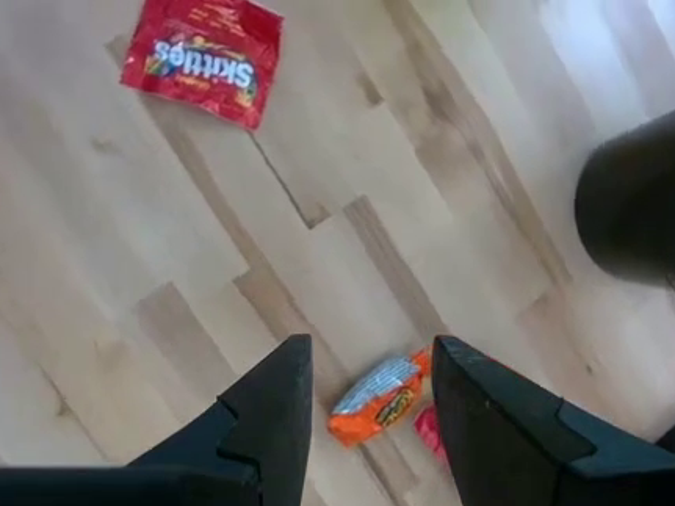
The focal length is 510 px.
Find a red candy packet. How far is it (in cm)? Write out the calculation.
Pixel: (205, 43)
Opposite edges: (138, 26), (273, 74)
Apparent size = √((273 − 138)² + (74 − 26)²) = 143 px
Physical size ≈ 8.1 cm
Distance = focal length × physical size ÷ apparent size = 510 × 8.1 ÷ 143 = 28.9 cm
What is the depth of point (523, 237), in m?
0.357
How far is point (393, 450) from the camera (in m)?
0.340
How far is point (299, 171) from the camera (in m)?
0.321
